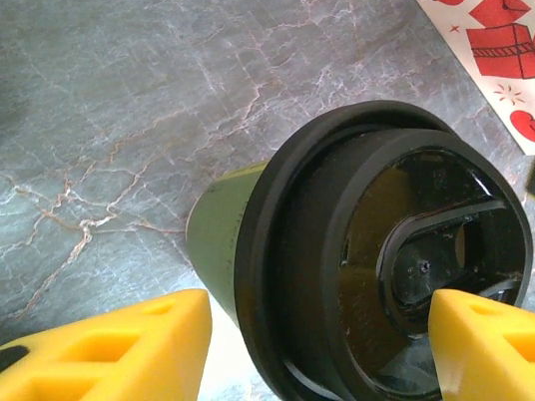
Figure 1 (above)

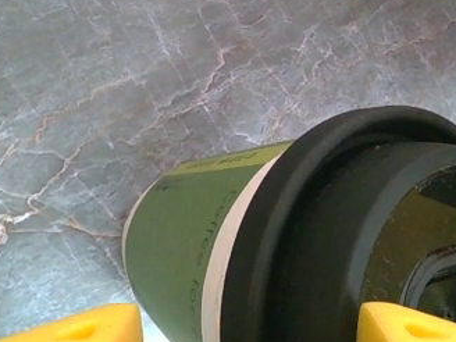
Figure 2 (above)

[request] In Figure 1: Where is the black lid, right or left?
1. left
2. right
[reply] 2
